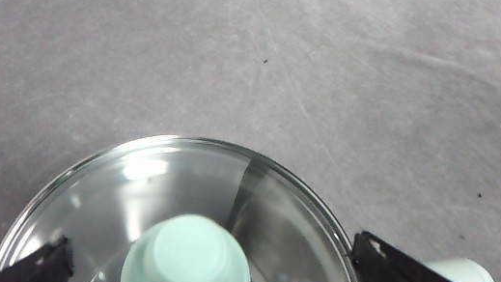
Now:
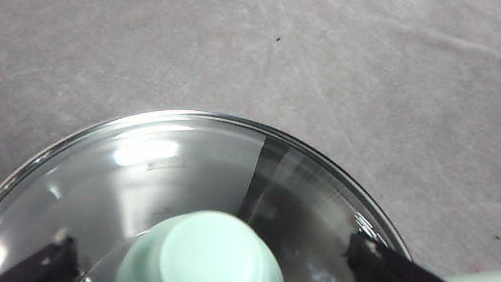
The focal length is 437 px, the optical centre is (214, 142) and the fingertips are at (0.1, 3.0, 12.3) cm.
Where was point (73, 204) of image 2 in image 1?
[88, 212]
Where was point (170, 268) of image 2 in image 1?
[160, 256]
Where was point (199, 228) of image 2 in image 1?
[181, 227]
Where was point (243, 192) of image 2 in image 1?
[230, 202]
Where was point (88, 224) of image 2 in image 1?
[100, 228]
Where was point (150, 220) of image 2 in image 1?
[150, 225]
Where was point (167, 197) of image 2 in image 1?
[165, 206]
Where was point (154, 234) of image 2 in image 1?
[150, 233]
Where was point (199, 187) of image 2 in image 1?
[192, 198]
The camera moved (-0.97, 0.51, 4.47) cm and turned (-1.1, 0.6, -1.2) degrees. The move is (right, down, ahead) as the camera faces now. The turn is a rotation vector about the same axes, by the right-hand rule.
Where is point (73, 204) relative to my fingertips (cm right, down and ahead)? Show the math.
Match in image 1: (88, 212)
Lens distortion: small
With the camera's turn undone = (88, 212) rotated by (1.1, -0.6, 1.2) degrees = (82, 201)
Disparity in x = 82 - 73 = 9 px, too small to triangulate
Depth by eye ≈ 16.5 cm
Right of the camera = (x - centre x) · depth / focal length = (73 - 214) · 16.5 / 437 = -5.3 cm
Down from the camera = (y - centre y) · depth / focal length = (204 - 142) · 16.5 / 437 = 2.3 cm
From the fingertips = (right, down, depth) - fingertips = (-5.3, 2.3, 16.5) - (0.1, 3.0, 12.3) = (-5.4, -0.7, 4.2) cm
If I closed now, would that point be between the fingertips? no
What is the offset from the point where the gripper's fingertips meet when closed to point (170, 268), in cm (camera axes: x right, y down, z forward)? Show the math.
Match in image 1: (160, 256)
Lens distortion: small
With the camera's turn undone = (160, 256) rotated by (1.1, -0.6, 1.2) degrees = (153, 246)
Disparity in y = 246 - 268 = -22 px
Pixels from centre = 246 - 142 = 104 px
Depth = (focal length · move down - pixels from centre · move ahead) / disparity = (437 · 0.51 - 104 · 4.47) / (-22) = (222.87 - 464.88) / (-22) = -242.01 / (-22) = 11.0 cm
Right of the camera = (x - centre x) · depth / focal length = (170 - 214) · 11.0 / 437 = -1.1 cm
Down from the camera = (y - centre y) · depth / focal length = (268 - 142) · 11.0 / 437 = 3.2 cm
From the fingertips = (right, down, depth) - fingertips = (-1.1, 3.2, 11.0) - (0.1, 3.0, 12.3) = (-1.2, 0.2, -1.3) cm
If I closed now, would that point be between the fingertips? yes
